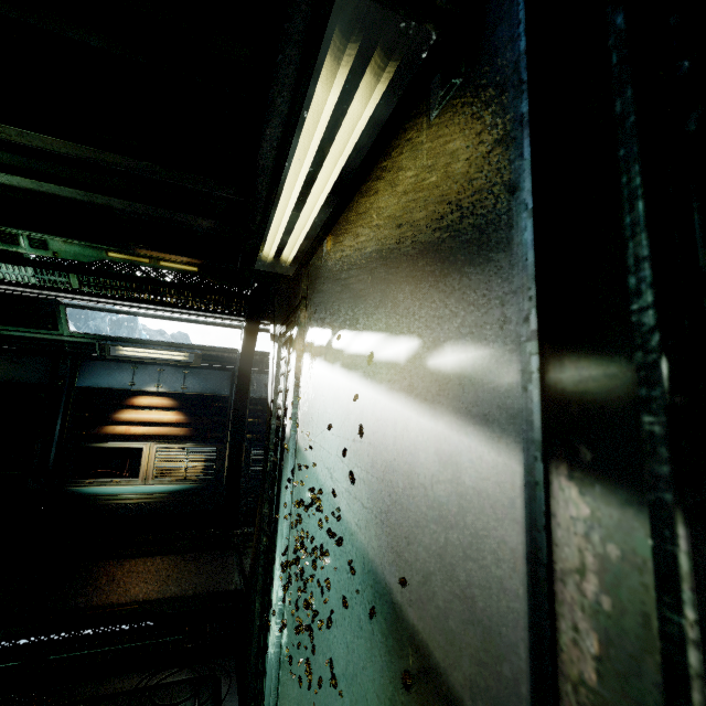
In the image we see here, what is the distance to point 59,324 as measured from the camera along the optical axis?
7145 millimetres

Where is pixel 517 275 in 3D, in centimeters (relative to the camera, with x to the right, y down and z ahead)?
(28, -13, 59)

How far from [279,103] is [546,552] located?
1.24 meters

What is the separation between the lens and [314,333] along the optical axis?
1831mm

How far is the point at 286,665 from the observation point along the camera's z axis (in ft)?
5.47

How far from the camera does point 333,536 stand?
967 millimetres

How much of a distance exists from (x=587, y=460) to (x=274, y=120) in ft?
3.96

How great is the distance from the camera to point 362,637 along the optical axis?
0.98 m

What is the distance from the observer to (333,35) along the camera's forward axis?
2.87 ft

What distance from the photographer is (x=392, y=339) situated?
1.00m

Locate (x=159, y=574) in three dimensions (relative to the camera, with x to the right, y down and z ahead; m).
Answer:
(-2.57, 2.93, 4.68)

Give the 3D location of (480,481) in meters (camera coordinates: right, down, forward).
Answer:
(0.22, 0.23, 0.62)

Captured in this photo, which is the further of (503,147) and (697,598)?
(503,147)

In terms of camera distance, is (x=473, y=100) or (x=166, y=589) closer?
(x=473, y=100)

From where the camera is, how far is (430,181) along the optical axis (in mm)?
895

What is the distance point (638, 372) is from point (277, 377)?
2.49 m

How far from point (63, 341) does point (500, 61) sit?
921 cm

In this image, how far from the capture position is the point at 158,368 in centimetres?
816

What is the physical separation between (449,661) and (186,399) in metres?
8.76

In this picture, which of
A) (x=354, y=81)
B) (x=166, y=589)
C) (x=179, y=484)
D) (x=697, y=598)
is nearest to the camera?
(x=697, y=598)

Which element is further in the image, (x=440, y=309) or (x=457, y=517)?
(x=440, y=309)

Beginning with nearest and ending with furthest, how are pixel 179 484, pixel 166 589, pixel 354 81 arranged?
1. pixel 354 81
2. pixel 166 589
3. pixel 179 484

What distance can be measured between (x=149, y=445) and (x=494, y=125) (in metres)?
9.02
